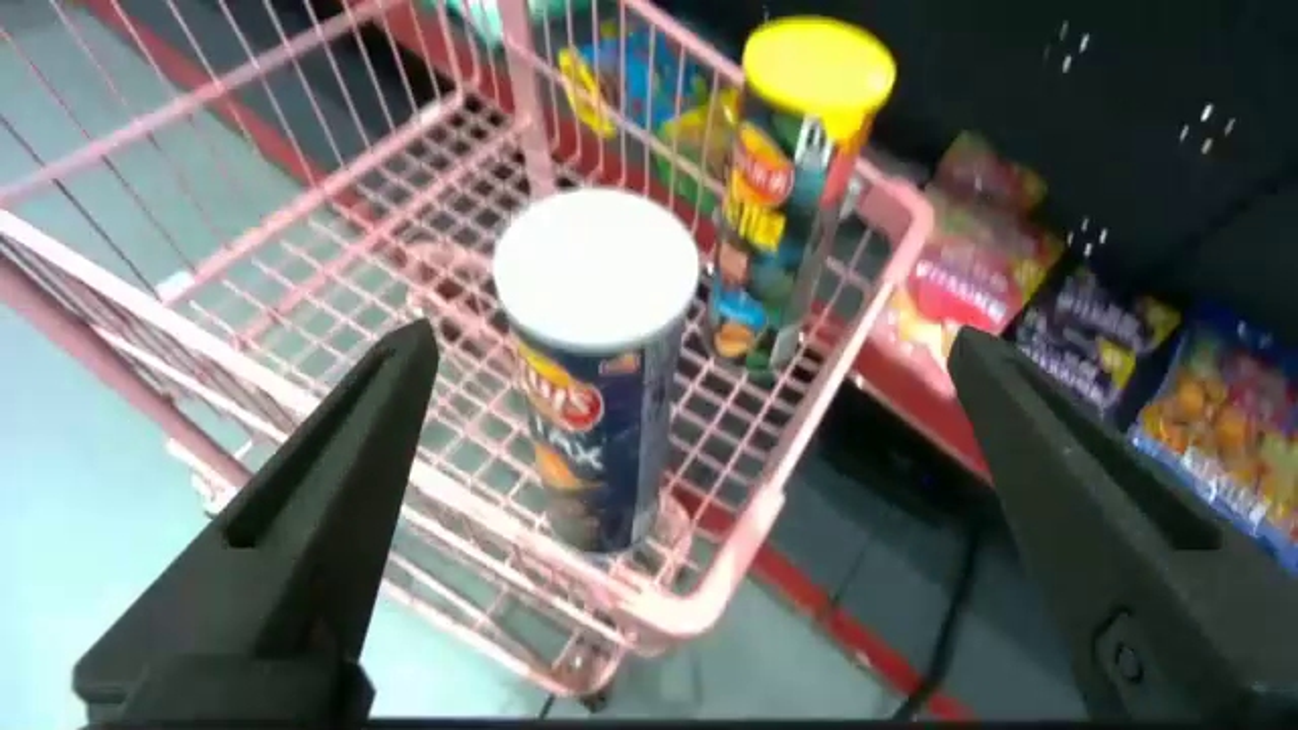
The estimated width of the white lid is 6.6 cm.
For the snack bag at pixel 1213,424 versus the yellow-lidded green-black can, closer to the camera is the yellow-lidded green-black can.
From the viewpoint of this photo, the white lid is 21.8 cm away.
